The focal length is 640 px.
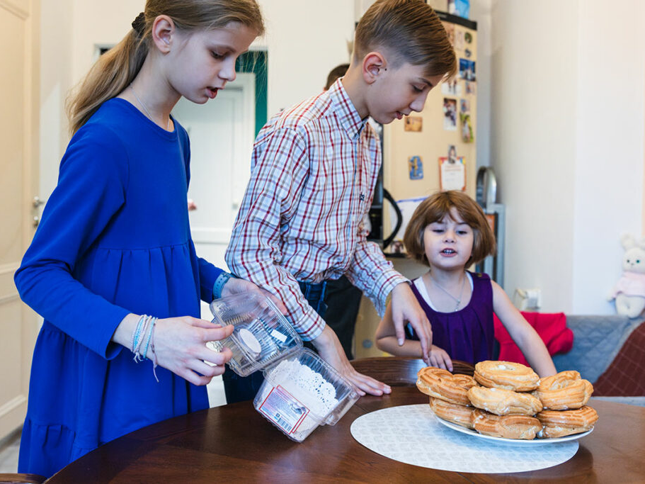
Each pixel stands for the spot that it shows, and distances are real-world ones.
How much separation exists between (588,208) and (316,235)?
5.95ft

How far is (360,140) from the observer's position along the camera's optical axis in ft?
4.77

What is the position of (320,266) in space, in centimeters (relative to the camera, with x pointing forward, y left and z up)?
(137, 0, -5)

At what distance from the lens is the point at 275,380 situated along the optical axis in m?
0.98

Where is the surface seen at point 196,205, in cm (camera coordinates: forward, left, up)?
(560, 110, 32)

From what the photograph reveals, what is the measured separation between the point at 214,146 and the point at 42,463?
15.4 feet

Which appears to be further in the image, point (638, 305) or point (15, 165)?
point (15, 165)

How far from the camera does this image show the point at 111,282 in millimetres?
1023

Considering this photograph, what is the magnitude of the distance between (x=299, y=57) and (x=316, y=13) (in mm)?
305

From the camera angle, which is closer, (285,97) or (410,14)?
(410,14)

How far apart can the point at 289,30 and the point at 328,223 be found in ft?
9.75

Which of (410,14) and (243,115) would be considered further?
(243,115)

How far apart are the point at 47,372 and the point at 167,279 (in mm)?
238

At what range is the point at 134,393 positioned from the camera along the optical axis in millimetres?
1044

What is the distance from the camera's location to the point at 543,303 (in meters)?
3.20

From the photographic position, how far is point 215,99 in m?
5.49

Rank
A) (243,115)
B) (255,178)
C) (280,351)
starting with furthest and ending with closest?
(243,115)
(255,178)
(280,351)

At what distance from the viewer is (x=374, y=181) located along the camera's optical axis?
154 centimetres

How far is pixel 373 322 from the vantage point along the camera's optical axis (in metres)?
3.70

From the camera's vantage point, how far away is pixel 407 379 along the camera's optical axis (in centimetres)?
153

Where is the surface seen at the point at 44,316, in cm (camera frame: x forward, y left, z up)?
(95, 41, -11)

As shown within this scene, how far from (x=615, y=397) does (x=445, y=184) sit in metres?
2.26

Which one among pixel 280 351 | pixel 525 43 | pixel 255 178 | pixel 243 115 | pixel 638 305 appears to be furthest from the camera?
pixel 243 115
